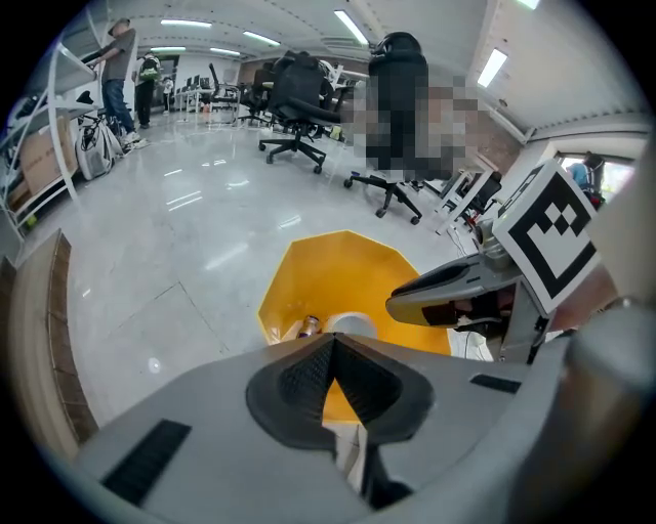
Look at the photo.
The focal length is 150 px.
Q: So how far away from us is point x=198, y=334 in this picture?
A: 27.8 cm
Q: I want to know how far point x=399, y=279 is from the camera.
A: 24.9 cm
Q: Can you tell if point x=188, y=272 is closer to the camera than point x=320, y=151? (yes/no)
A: yes
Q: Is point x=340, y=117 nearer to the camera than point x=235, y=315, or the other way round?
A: point x=235, y=315
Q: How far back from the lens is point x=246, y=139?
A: 132.2 cm
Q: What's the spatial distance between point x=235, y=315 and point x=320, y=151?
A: 153.4 cm
